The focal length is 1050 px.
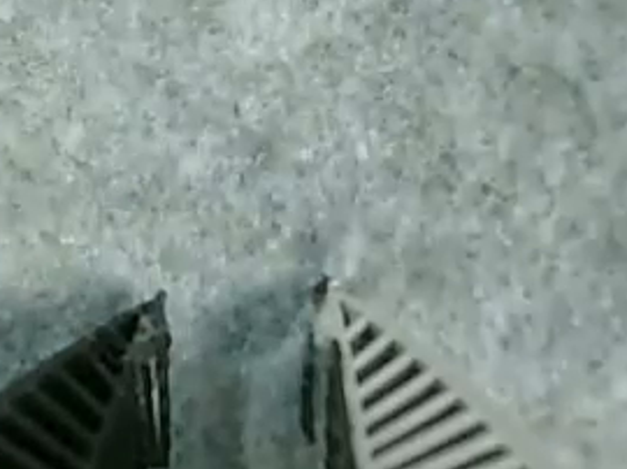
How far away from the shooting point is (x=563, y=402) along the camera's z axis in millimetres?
119

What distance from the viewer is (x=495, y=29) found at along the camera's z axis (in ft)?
0.388

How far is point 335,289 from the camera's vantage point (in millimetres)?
120

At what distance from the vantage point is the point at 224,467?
12.5 cm

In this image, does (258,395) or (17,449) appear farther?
(258,395)

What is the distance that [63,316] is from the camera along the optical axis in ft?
0.419

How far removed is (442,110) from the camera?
0.120 metres

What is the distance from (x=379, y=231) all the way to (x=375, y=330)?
0.014m

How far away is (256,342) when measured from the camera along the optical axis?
0.407ft

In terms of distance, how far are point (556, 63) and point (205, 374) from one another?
54mm

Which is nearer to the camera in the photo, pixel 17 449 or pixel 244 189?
pixel 17 449

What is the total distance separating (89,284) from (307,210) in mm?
29

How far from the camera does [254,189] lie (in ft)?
0.405

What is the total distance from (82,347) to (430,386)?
38mm

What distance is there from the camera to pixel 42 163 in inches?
5.02

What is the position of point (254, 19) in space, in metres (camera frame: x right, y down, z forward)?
(-0.007, -0.025, 0.123)

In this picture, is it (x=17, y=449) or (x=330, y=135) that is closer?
(x=17, y=449)

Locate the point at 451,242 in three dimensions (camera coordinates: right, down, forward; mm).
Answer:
(15, 1, 120)

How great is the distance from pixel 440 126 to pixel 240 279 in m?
0.029

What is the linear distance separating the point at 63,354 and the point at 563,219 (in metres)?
0.056

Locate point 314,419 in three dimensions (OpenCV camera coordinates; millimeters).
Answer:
(0, 21, 121)
